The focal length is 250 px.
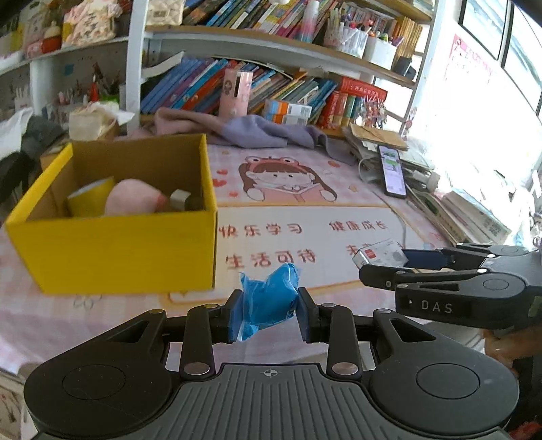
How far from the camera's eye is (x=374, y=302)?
330 mm

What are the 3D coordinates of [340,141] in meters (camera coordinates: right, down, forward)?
(0.236, -0.318, 0.811)

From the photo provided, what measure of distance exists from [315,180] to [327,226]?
0.577 feet

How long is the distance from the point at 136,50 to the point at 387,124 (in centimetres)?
91.5

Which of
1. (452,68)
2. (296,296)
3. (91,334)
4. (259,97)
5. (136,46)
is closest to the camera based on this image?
(296,296)

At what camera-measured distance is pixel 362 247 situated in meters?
0.416

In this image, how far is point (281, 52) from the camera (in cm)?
74.5

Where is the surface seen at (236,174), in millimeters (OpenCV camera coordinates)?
(-77, -128, 528)

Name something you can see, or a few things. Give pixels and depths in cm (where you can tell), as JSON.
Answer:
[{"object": "pink cartoon desk mat", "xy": [305, 217], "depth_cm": 45.3}, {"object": "staple box", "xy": [379, 256]}, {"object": "phone", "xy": [392, 171], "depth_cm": 62.6}, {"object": "purple cloth", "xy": [257, 130], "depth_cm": 63.7}, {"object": "yellow cardboard box", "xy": [112, 250], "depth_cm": 21.0}, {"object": "pink plush", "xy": [134, 201], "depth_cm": 28.2}]

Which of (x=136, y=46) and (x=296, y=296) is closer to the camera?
(x=296, y=296)

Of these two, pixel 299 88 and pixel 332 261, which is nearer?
pixel 332 261

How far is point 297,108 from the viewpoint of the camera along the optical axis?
2.384ft

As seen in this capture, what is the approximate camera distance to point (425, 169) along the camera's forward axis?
26.53 inches

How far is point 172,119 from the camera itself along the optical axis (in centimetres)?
58.2

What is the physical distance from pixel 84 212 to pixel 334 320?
0.366 m

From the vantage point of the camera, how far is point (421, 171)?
0.687m

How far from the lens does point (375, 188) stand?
0.619 metres

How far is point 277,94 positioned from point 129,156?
0.552 metres
